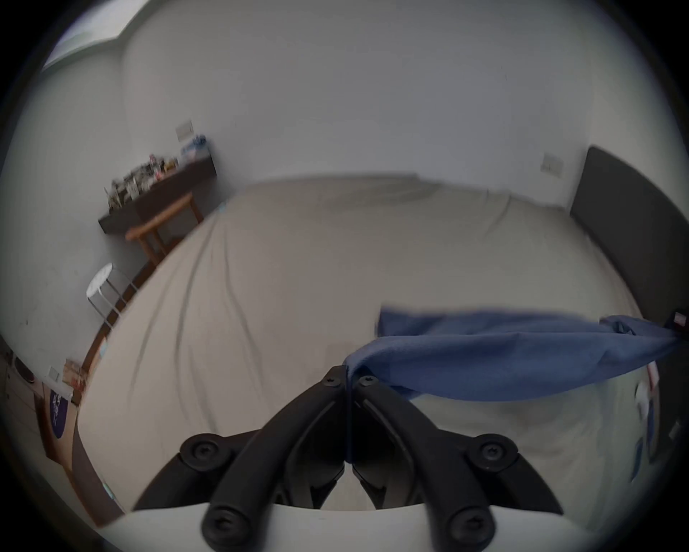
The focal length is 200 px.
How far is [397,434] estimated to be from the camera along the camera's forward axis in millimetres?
54

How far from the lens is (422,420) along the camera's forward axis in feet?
0.19

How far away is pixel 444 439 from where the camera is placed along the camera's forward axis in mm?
46

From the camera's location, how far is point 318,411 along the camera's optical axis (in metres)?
0.07

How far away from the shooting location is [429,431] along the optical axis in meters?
0.05

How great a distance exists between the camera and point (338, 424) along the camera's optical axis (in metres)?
0.08

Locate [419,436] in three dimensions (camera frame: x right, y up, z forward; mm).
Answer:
(24, -51, 50)

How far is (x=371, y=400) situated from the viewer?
0.07m

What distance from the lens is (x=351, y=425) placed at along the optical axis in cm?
8.5

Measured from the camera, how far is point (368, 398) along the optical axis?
7.6 cm
